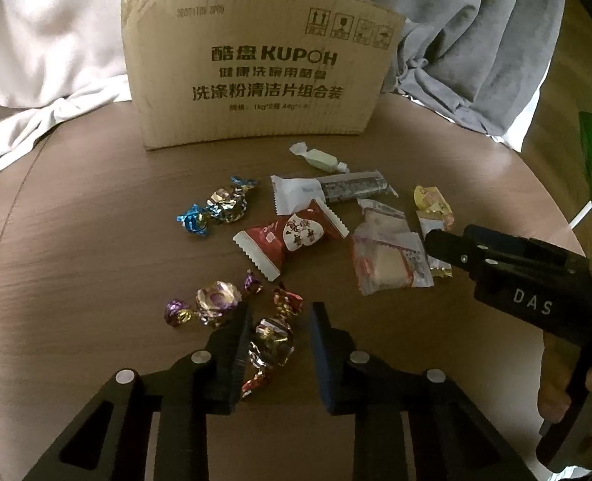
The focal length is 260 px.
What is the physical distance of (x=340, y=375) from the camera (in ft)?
0.239

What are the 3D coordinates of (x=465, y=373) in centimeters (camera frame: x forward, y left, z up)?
(13.1, -11.9, -9.0)

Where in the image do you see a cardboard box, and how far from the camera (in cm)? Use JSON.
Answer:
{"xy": [254, 69], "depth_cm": 16.6}

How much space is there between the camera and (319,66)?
17.8 centimetres

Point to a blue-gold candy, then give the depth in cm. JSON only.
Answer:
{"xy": [220, 207], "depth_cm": 15.7}

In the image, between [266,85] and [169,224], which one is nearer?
[169,224]

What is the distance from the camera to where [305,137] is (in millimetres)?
242

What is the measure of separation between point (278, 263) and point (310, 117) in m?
0.154

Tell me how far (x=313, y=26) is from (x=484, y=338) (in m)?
0.269

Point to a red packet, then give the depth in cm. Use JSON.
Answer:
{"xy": [291, 236], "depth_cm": 14.7}

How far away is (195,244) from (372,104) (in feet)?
0.702

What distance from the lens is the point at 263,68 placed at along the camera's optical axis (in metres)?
0.168

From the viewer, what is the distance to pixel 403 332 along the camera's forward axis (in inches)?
5.64

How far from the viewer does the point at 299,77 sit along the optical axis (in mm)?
184

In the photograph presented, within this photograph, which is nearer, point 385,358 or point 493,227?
point 385,358

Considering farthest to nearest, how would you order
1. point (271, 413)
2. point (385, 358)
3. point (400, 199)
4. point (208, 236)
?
1. point (400, 199)
2. point (208, 236)
3. point (385, 358)
4. point (271, 413)

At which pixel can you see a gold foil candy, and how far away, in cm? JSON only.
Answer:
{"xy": [272, 343], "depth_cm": 11.4}

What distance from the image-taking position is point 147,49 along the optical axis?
0.393ft

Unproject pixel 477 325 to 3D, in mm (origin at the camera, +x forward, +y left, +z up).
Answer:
(154, -141, -64)

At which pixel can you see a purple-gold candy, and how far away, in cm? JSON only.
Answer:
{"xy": [212, 303], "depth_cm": 11.9}

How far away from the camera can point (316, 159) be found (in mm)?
203

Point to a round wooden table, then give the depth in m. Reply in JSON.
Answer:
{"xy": [74, 232], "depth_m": 0.139}

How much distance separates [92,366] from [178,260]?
0.280 feet
